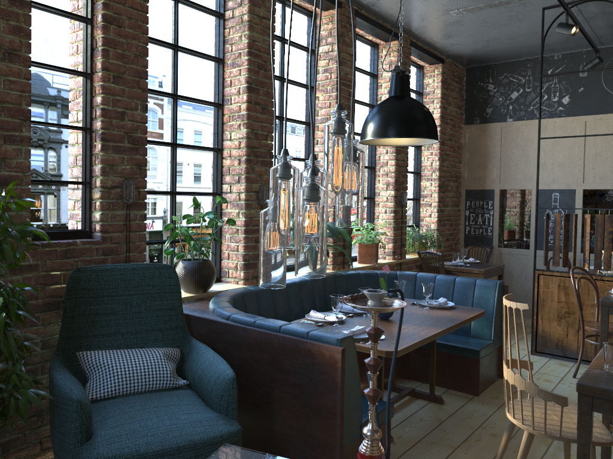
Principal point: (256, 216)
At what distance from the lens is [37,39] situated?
2.81m

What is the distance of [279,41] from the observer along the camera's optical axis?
4.59m

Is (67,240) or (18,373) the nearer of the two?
(18,373)

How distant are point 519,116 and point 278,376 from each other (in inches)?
224

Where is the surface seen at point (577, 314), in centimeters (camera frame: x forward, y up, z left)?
(485, -91, -295)

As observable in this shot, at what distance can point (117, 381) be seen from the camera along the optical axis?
2519 millimetres

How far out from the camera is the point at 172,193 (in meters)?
3.69

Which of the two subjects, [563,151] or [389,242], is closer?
[389,242]

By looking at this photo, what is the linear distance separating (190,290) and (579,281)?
3.64m

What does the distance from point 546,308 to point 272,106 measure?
3.29 metres

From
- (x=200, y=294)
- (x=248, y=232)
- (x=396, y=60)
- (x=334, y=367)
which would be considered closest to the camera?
(x=334, y=367)

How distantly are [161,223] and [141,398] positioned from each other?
145 cm

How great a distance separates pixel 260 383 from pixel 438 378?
6.84 feet

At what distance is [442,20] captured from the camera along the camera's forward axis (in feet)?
17.7

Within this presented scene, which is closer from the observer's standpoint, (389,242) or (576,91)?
(389,242)

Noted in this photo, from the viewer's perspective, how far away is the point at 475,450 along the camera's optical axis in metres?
3.10

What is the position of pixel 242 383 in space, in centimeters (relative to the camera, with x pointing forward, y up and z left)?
(279, -89, 7)

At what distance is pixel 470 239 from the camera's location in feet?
23.6

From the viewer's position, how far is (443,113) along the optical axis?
21.9 ft

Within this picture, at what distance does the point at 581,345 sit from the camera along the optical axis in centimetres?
442

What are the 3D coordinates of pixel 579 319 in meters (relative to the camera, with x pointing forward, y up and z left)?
(4.84, -0.95, -2.96)

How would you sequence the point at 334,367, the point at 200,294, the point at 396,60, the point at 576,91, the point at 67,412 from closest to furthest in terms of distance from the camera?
the point at 67,412, the point at 334,367, the point at 200,294, the point at 396,60, the point at 576,91

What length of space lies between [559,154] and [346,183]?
6228mm
